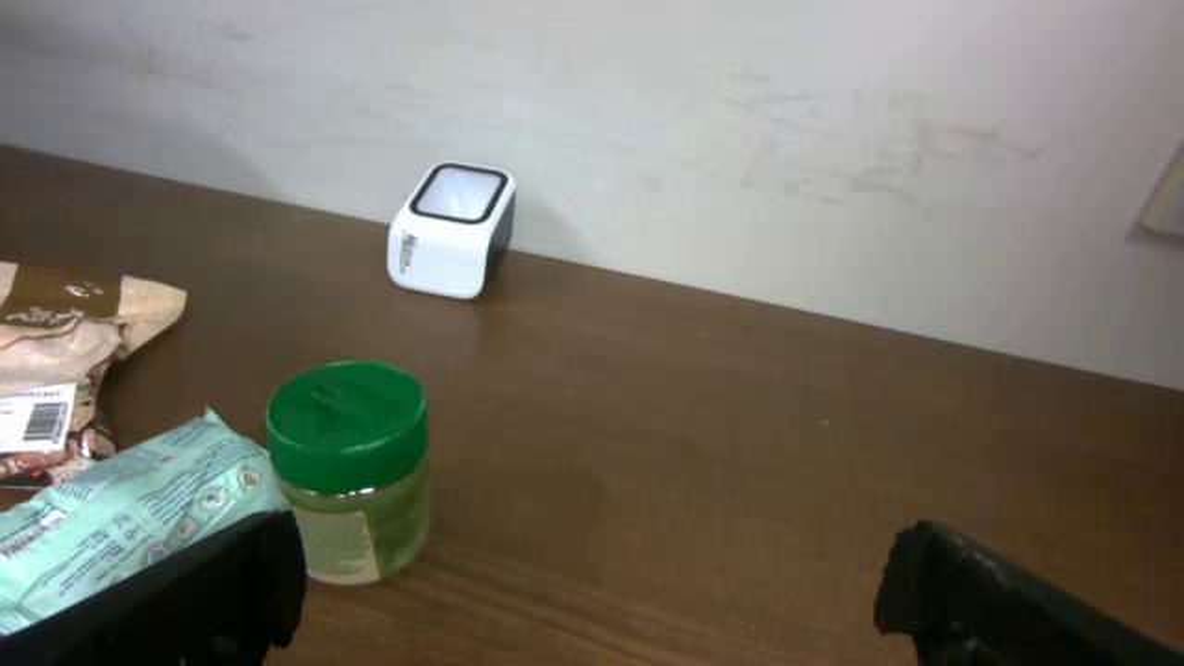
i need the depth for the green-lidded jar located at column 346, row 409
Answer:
around 25.8 cm
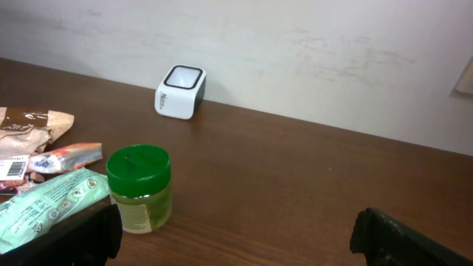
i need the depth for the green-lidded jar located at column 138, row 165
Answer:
around 25.5 cm
